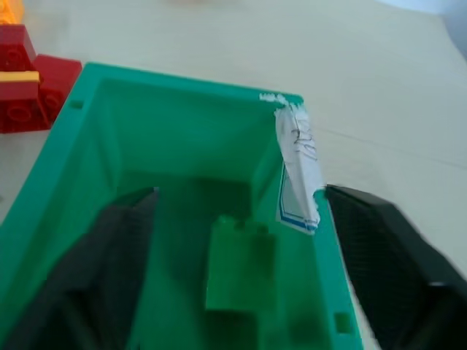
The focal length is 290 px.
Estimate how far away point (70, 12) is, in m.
0.31
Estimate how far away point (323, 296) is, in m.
0.10
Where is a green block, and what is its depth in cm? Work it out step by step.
Location: (242, 249)
Opposite edges: (208, 262), (274, 266)
Size in pixels = sqrt((274 - 208)^2 + (266 - 262)^2) = 66 px
Real size ≈ 3.4 cm
Depth = focal length * real size / size in pixels = 290 * 3.4 / 66 = 14.9 cm
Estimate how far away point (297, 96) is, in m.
0.17
